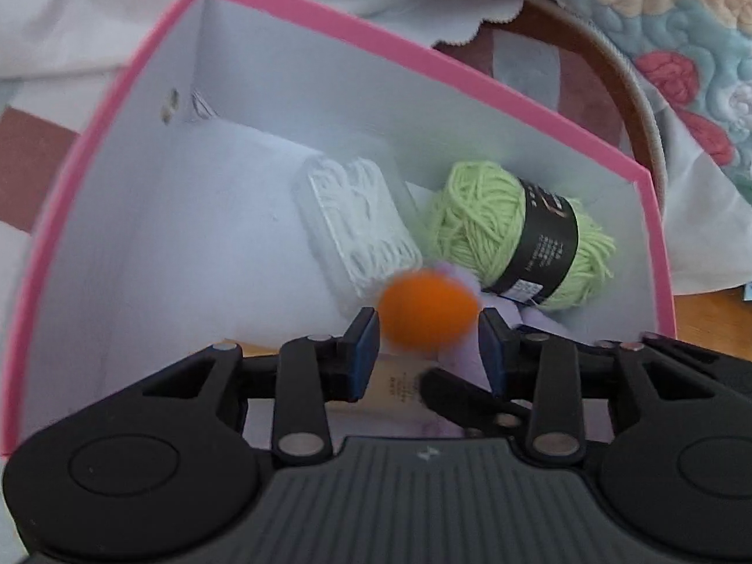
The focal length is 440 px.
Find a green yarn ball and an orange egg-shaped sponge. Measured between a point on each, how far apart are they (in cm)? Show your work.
Green yarn ball: at (478, 213), depth ≈ 22.9 cm
Orange egg-shaped sponge: at (426, 311), depth ≈ 20.0 cm
Gap in the image plane ≈ 5.3 cm
Depth gap = 22.9 - 20.0 = 2.9 cm
Distance = sqrt(gap in the image plane^2 + depth gap^2) = sqrt(5.3^2 + 2.9^2) = 6.0 cm
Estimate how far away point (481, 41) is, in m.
0.323
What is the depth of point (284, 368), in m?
0.085
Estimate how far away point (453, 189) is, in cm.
23.8
